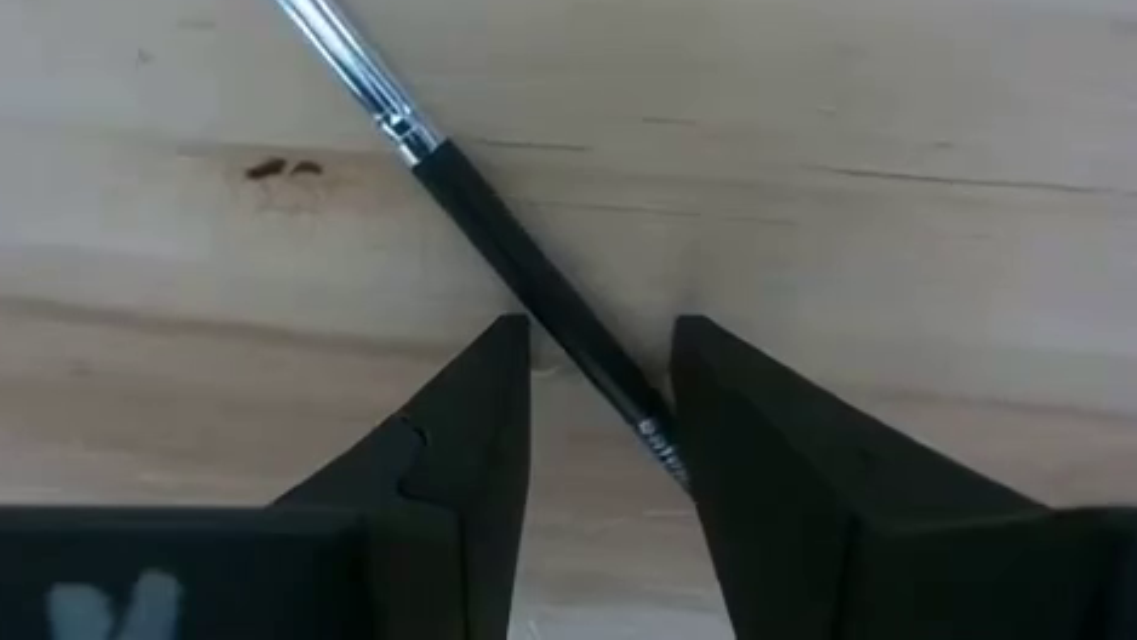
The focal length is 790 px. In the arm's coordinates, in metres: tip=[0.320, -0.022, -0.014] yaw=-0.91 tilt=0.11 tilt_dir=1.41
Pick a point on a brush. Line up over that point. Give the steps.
Brush: at (418, 144)
Where the gripper would land: (602, 340)
Error right in the image ≈ -0.024 m
Error up in the image ≈ 0.028 m
Image right, in the arm's axes = (cos(yaw), sin(yaw)) = (cos(-0.91), sin(-0.91)) = (0.614, -0.790)
Image up, in the arm's axes = (-sin(yaw), cos(yaw)) = (0.790, 0.614)
Move = error right * image right + error up * image up = -0.024 * (0.614, -0.790) + 0.028 * (0.790, 0.614) = (0.007, 0.036) m
Goal = tip + move = (0.320, -0.022) + (0.007, 0.036) = (0.327, 0.014) m
Distance to move = sqrt(0.007^2 + 0.036^2) = 0.037 m
Lined up before the move (within 0.02 m)? 0.037 >= 0.02, so no
